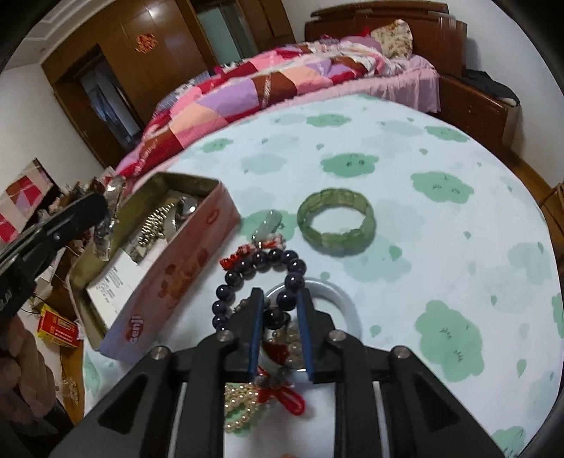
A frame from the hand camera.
From the lens, the spot at (380,103) is about 28.1 centimeters away.
The spot at (360,349) lies at roughly 6.7 centimeters from the camera.
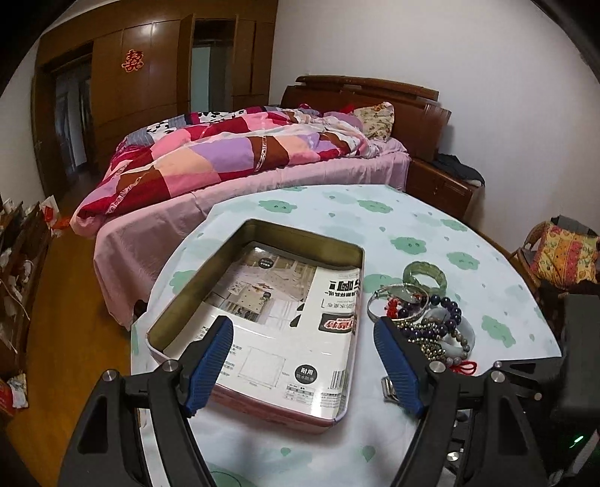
From the lens, the spot at (281,181) is about 93.2 centimeters away.
The spot at (180,199) lies at roughly 70.7 centimeters from the camera.
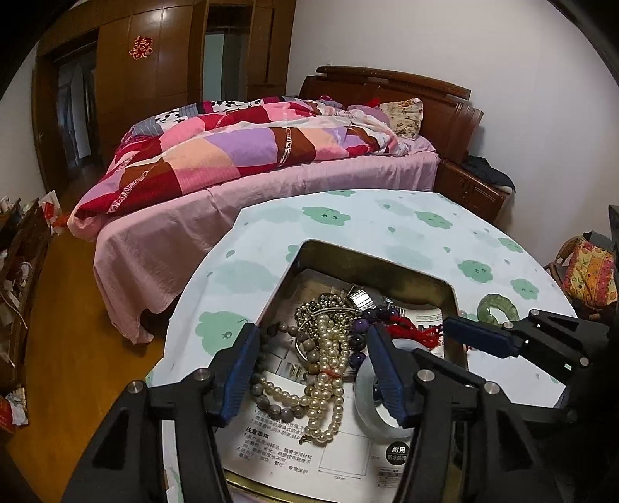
From the lens, the spot at (410,348) is about 15.1 centimeters away.
The spot at (441,139) lies at roughly 135.8 centimeters from the camera.
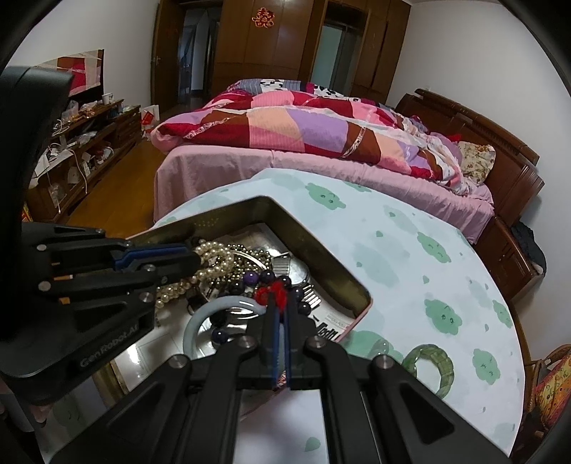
From the lens, the spot at (297,362) is about 7.1 centimeters away.
The spot at (409,236) lies at roughly 28.3 centimeters from the camera.
